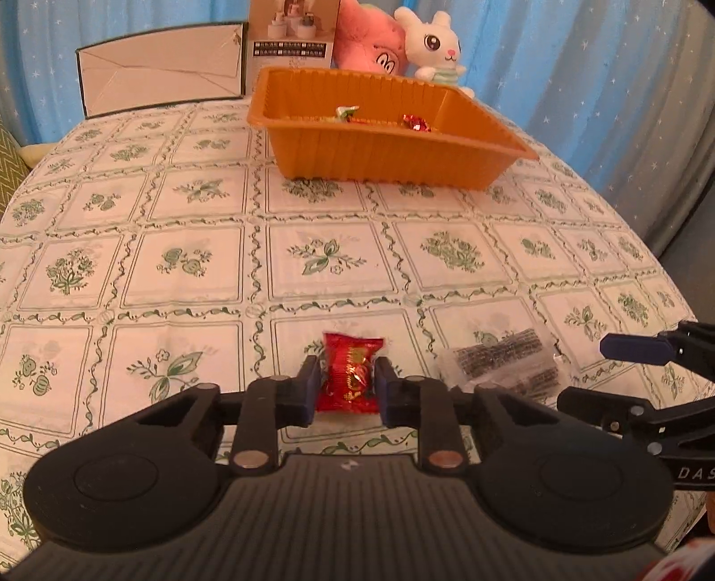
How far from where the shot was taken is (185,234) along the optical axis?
0.231 meters

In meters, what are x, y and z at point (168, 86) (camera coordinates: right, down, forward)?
(-0.273, -0.296, 0.385)

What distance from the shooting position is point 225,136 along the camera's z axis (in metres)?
0.339

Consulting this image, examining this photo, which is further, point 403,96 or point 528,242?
point 403,96

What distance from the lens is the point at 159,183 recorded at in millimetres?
270

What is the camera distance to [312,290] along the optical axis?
0.215 m

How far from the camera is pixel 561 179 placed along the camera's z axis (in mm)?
415

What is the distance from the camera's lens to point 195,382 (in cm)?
16.0

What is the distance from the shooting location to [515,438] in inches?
2.46

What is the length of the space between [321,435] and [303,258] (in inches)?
4.89

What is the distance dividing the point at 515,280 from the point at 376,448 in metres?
0.178

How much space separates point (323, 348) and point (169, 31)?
48.6 cm

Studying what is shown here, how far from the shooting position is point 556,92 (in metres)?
0.675

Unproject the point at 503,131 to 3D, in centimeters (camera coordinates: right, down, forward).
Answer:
(17.2, -16.9, 31.6)

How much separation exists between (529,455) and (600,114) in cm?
110.6

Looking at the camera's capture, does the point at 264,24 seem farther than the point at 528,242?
Yes

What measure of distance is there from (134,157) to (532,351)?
408 millimetres

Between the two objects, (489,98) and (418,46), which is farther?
(489,98)

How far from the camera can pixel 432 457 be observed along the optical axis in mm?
61

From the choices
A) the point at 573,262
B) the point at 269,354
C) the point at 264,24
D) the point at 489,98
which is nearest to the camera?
the point at 269,354

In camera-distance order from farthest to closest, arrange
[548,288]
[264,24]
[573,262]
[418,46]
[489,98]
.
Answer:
1. [489,98]
2. [418,46]
3. [264,24]
4. [573,262]
5. [548,288]

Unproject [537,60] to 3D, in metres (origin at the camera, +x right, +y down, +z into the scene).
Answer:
(0.497, -0.586, 0.628)

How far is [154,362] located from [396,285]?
16.3 centimetres
